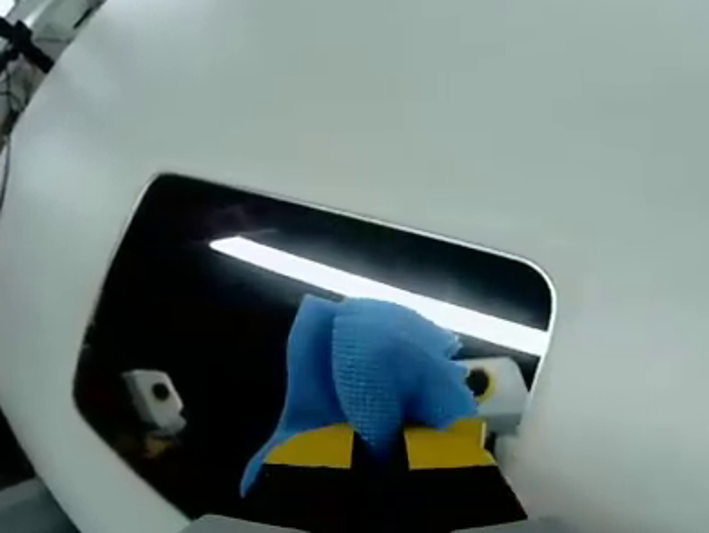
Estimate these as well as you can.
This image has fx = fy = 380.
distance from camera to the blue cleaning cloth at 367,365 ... 10.4 cm
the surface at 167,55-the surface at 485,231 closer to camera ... the surface at 485,231
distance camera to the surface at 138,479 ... 15.9 cm
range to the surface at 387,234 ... 15.4 cm
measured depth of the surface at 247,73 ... 22.3 cm
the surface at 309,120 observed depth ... 19.2 cm
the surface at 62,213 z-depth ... 25.3 cm
